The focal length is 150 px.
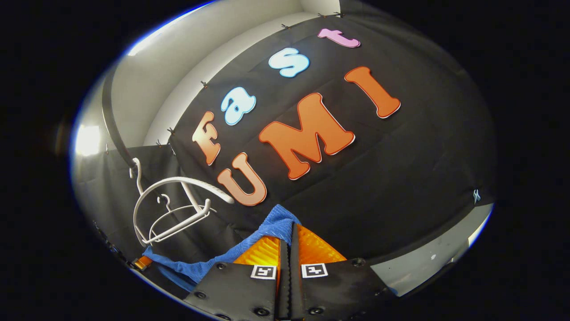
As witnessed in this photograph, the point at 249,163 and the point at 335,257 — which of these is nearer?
the point at 335,257

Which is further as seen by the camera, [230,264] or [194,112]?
[194,112]

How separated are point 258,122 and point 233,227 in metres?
0.843

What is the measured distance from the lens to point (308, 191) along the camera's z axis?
0.700 meters

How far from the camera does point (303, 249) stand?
0.091m

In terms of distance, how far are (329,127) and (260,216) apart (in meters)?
0.685

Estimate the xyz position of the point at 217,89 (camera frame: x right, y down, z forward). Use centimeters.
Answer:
(-45.6, -55.4, 75.9)

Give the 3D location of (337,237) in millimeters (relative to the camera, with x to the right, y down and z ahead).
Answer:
(312, 514, 732)

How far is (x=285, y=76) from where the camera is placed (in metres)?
0.607

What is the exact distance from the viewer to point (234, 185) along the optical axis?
0.820 metres

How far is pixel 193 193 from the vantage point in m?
0.940

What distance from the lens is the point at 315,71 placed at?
1.840ft

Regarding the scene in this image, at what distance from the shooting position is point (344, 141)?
604mm

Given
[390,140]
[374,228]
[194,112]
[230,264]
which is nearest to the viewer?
[230,264]

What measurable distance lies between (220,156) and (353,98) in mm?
812

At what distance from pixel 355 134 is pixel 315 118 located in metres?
0.199

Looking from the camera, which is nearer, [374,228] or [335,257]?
[335,257]

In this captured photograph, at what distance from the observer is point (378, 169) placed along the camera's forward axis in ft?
1.938

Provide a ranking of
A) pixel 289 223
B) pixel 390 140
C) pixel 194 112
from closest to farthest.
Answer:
pixel 289 223 → pixel 390 140 → pixel 194 112

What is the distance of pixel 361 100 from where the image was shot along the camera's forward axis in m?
0.537

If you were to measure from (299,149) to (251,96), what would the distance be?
1.381 ft

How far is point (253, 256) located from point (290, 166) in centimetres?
61.9

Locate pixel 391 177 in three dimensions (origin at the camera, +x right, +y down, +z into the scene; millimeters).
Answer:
(524, 77, 577)
